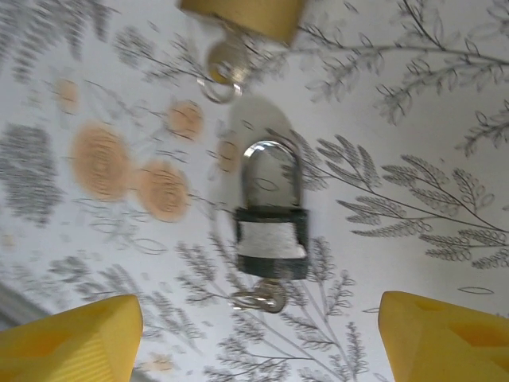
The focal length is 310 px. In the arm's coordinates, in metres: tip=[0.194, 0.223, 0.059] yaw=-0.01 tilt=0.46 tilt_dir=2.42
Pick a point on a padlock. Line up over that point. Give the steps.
Padlock: pixel (273, 238)
Where the gripper would land: (290, 266)
Error right in the picture ≈ -0.007 m
Error up in the picture ≈ 0.011 m
Picture right, in the arm's axes = (cos(yaw), sin(yaw)) = (cos(-0.01), sin(-0.01)) = (1.000, -0.010)
Picture up, in the arm's axes = (-sin(yaw), cos(yaw)) = (0.010, 1.000)
Move = error right × picture right + error up × picture up = -0.007 × (1.000, -0.010) + 0.011 × (0.010, 1.000) = (-0.007, 0.011) m
Target = tip + move = (0.194, 0.223) + (-0.007, 0.011) = (0.187, 0.234) m
Length of the move = √((-0.007)² + 0.011²) = 0.013 m
Already lined up (within 0.02 m)? 0.013 < 0.02, so yes
